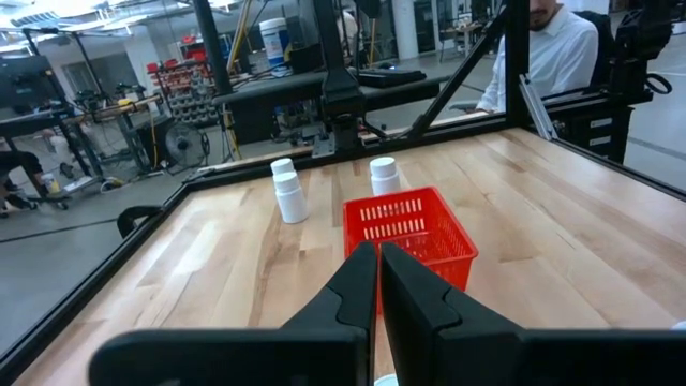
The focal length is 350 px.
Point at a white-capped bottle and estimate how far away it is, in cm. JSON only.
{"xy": [286, 183], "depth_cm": 51.4}
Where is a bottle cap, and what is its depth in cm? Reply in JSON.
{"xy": [382, 165], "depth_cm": 48.0}
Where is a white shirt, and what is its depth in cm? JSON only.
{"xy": [549, 65], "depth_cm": 88.8}
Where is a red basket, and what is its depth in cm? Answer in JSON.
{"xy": [408, 219], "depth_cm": 41.9}
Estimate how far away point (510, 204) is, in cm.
45.2
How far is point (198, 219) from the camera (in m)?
0.609
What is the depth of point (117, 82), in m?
3.612
